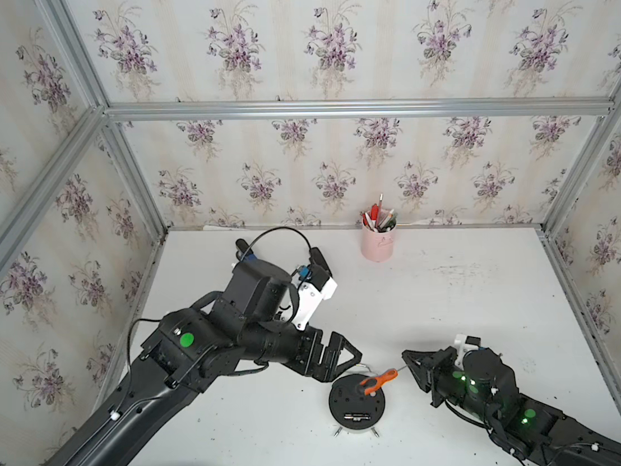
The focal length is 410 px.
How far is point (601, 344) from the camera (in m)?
1.04
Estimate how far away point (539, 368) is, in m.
0.95
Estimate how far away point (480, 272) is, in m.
1.13
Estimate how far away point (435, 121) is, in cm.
103.0
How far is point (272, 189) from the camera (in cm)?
116.8
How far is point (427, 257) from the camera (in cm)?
116.8
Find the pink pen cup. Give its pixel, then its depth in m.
(378, 238), 1.085 m
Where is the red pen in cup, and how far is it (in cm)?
(375, 208), 109.6 cm
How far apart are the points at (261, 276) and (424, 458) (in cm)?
57.7
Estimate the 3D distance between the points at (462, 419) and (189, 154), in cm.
90.3
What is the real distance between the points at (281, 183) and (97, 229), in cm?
47.3
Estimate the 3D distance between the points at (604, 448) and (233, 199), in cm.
101.8
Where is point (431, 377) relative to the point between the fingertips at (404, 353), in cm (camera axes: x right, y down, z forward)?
3.1, 2.1, -9.5
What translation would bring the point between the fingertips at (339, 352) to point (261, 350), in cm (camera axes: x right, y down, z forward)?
-9.8, -2.9, -12.4
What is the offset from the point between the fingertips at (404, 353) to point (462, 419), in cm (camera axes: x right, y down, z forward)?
7.3, 7.9, -13.4
